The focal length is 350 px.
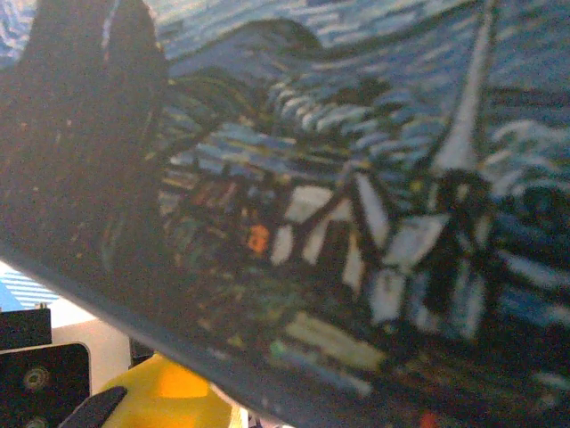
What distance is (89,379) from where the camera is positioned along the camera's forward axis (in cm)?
14.2

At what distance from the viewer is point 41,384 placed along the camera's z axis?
133mm

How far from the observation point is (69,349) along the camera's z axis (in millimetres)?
140

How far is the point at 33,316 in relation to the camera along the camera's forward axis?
13.9 cm

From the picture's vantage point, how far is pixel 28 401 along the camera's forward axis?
0.130m
